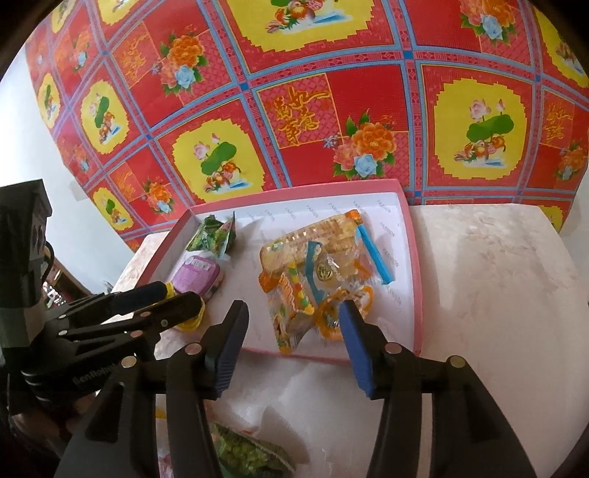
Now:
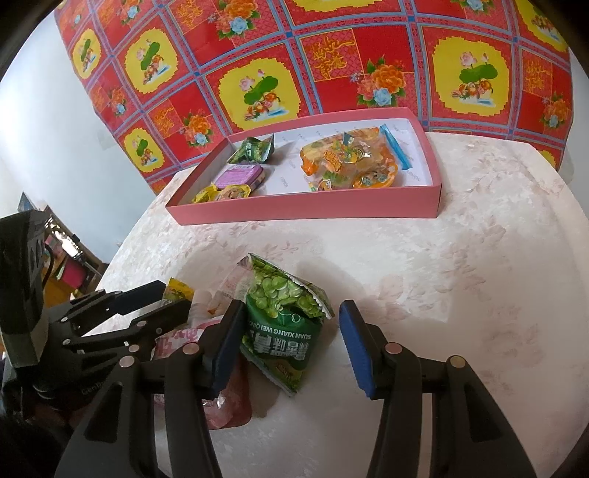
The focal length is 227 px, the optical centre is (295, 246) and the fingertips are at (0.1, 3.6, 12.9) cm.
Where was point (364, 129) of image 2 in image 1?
[339, 217]
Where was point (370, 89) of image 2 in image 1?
[350, 156]
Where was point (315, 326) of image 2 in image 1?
out of view
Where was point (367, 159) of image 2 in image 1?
[336, 279]
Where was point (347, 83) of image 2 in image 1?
[321, 149]
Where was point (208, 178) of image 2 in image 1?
[171, 262]
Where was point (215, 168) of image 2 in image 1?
[177, 248]
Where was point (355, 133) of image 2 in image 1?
[327, 225]
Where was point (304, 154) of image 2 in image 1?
[263, 260]
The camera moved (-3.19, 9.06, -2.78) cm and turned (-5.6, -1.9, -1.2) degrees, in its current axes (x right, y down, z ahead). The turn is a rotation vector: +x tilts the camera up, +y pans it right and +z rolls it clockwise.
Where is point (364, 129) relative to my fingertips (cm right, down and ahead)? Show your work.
Same point in image 1: (339, 217)
Lens distortion: too large to triangulate
Depth ≈ 22.9 cm
Right of the camera ≈ 8.0 cm
Down from the camera ≈ -13.6 cm
From the fingertips = (right, down, depth) − fingertips = (8.0, -13.6, 22.9) − (0.1, 3.6, 12.9) = (7.9, -17.2, 10.0) cm
Between the fingers? no
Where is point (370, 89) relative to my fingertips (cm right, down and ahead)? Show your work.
Same point in image 1: (350, 156)
Lens distortion: too large to triangulate
Depth ≈ 22.3 cm
Right of the camera ≈ 9.5 cm
Down from the camera ≈ -19.8 cm
From the fingertips = (right, down, depth) − fingertips = (9.5, -19.8, 22.3) − (0.1, 3.6, 12.9) = (9.4, -23.4, 9.4) cm
Between the fingers? no
